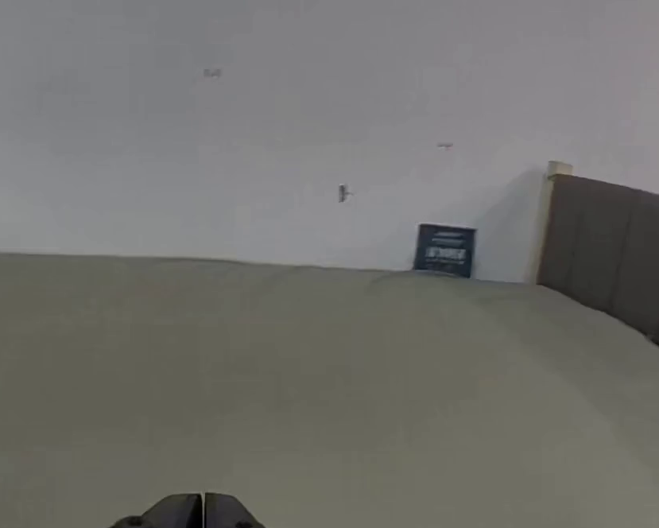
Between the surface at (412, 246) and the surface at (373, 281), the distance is 25 cm.
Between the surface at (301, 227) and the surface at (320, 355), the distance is 58 cm.
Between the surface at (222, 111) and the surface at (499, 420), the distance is 89 cm.
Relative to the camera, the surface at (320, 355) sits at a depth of 61 cm.
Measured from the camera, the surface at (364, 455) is 41 cm away.
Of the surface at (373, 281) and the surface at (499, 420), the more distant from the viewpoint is the surface at (373, 281).
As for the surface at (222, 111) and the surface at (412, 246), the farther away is the surface at (412, 246).
